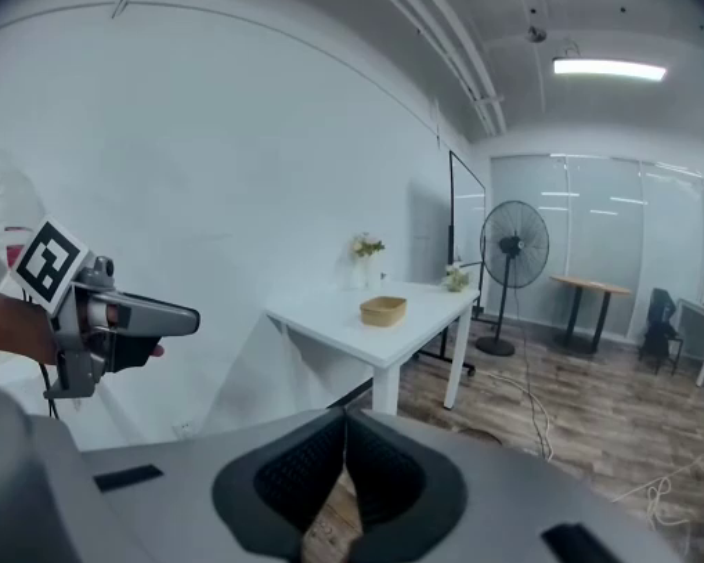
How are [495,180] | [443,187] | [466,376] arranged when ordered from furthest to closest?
1. [495,180]
2. [443,187]
3. [466,376]

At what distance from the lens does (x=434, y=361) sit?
1692 millimetres

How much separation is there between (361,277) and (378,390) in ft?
2.624

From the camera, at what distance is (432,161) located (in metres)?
1.793

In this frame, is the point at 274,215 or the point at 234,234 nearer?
the point at 234,234

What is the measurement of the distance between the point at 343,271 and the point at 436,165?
1.572m

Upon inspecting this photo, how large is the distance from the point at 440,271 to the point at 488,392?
123.4 centimetres

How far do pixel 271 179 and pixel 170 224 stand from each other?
0.423 metres

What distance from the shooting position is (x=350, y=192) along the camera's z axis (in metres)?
1.113

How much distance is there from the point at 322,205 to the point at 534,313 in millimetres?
3207

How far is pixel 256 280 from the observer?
31.11 inches

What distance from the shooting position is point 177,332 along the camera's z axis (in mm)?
176

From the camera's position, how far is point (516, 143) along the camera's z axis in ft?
7.516

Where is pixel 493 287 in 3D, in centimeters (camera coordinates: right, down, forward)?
(215.1, 4.0, 284.0)

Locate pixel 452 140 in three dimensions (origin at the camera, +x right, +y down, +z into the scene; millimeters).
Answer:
(1213, -1753, 2200)

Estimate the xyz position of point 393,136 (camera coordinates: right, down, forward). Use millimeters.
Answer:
(292, -1048, 1354)

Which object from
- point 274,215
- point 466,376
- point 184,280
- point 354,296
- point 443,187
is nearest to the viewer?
point 184,280

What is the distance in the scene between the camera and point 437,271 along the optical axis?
202.0 cm

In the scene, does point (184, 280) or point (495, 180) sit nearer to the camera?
point (184, 280)

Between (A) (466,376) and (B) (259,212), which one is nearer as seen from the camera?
(B) (259,212)

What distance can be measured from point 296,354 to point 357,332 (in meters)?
0.434

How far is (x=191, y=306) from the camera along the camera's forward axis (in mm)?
617

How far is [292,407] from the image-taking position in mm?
934
